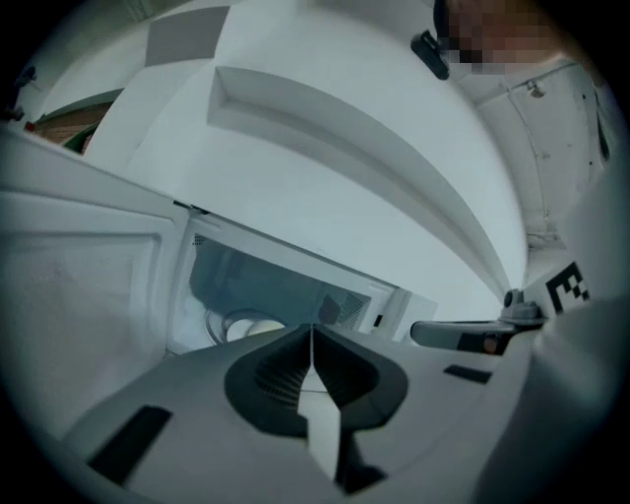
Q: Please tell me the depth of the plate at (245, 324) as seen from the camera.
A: around 24.9 centimeters
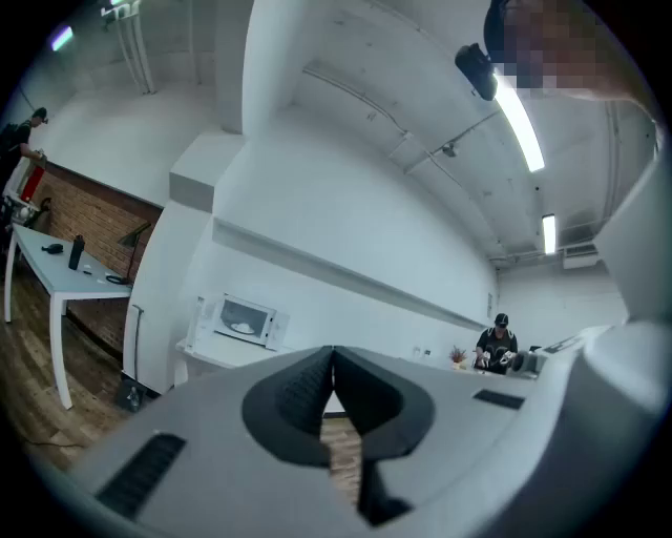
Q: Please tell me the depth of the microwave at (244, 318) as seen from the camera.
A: around 91.7 centimeters
